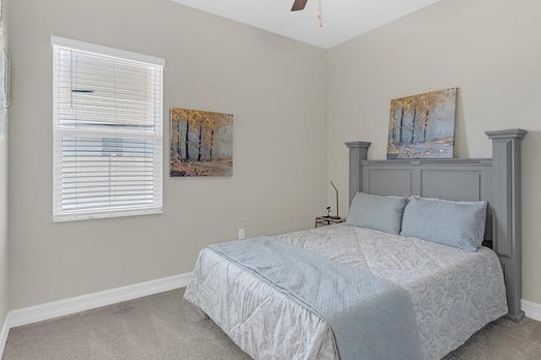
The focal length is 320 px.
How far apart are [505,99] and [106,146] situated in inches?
140

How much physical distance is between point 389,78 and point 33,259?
386cm

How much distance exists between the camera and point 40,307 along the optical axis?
269cm

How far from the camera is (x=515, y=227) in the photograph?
252 cm

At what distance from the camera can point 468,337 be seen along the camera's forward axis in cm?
207

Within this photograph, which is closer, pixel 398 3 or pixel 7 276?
pixel 7 276

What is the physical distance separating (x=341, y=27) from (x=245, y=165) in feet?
6.54

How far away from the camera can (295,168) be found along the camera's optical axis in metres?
4.16

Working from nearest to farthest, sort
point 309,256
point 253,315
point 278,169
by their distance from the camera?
point 253,315 < point 309,256 < point 278,169

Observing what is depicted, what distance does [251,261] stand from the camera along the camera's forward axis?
223 centimetres

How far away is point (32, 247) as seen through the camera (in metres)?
2.66

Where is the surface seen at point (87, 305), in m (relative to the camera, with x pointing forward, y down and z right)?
(2.86, 1.08, -1.57)

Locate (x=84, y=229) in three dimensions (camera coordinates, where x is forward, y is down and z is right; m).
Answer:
(2.87, 0.42, -1.62)

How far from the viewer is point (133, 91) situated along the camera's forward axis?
3056 mm

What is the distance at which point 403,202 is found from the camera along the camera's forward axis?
3.15 m

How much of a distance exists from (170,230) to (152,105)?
1256mm

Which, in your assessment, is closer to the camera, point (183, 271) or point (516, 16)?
point (516, 16)

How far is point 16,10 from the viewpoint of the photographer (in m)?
2.51

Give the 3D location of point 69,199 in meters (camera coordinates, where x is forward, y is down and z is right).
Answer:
(2.80, 0.16, -1.71)

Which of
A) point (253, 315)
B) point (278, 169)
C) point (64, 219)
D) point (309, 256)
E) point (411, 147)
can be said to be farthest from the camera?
point (278, 169)

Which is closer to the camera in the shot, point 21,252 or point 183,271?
point 21,252

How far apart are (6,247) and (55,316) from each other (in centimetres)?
68

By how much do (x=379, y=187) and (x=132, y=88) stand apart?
2.81 meters
